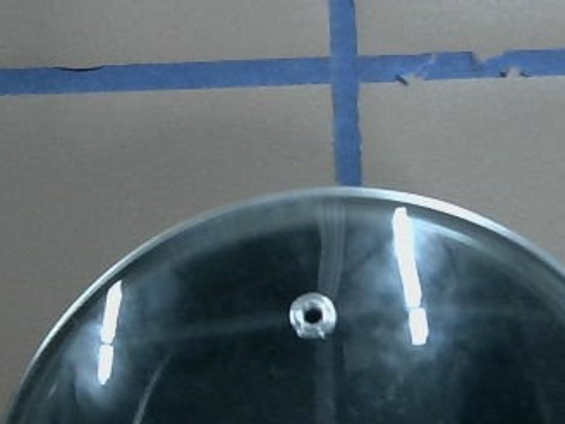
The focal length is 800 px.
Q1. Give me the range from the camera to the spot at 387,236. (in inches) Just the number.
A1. 9.5

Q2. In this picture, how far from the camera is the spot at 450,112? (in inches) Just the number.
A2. 11.5

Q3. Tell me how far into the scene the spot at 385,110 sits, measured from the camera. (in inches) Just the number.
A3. 11.5

